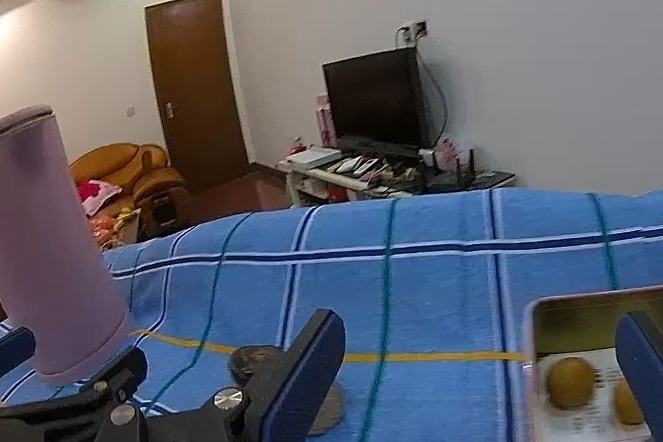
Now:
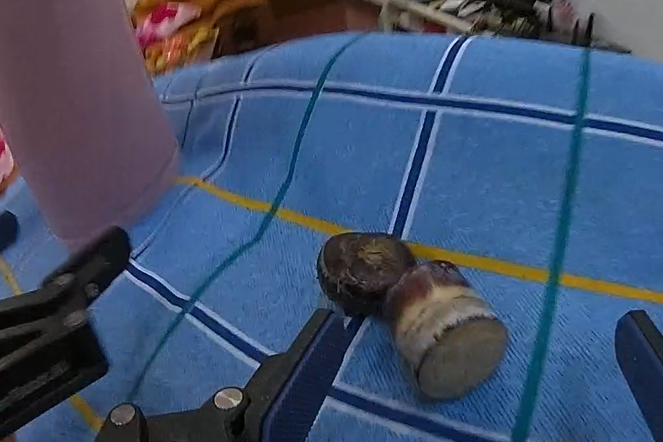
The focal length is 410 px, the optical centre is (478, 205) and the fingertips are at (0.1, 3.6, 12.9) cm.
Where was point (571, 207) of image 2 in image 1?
[389, 309]
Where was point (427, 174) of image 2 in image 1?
[296, 306]
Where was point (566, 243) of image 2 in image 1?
[388, 334]
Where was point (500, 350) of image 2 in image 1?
[345, 405]
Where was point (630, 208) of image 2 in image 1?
[430, 301]
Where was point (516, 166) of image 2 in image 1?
[351, 290]
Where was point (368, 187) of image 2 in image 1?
[260, 320]
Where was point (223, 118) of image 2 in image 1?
[158, 285]
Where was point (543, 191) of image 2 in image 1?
[370, 303]
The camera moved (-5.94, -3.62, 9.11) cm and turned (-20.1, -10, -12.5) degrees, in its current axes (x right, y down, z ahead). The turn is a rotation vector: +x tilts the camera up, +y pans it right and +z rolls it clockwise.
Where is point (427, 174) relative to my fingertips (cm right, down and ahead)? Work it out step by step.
In image 1: (296, 306)
Lens distortion: too large to triangulate
Estimated depth ≈ 20.4 cm
Right of the camera = (x − centre x) × depth ÷ focal length = (427 − 478) × 20.4 ÷ 410 = -2.5 cm
Down from the camera = (y − centre y) × depth ÷ focal length = (174 − 205) × 20.4 ÷ 410 = -1.5 cm
Offset = (right, down, depth) − fingertips = (-2.5, -1.5, 20.4) − (0.1, 3.6, 12.9) = (-2.6, -5.1, 7.5) cm
Would closing now pinch that exact spot? no
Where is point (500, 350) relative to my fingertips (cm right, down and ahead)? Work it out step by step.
In image 1: (345, 405)
Lens distortion: too large to triangulate
Estimated depth ≈ 13.5 cm
Right of the camera ≈ 0.8 cm
Down from the camera ≈ 5.0 cm
Offset = (right, down, depth) − fingertips = (0.8, 5.0, 13.5) − (0.1, 3.6, 12.9) = (0.7, 1.4, 0.6) cm
Would closing now pinch that exact spot? maybe
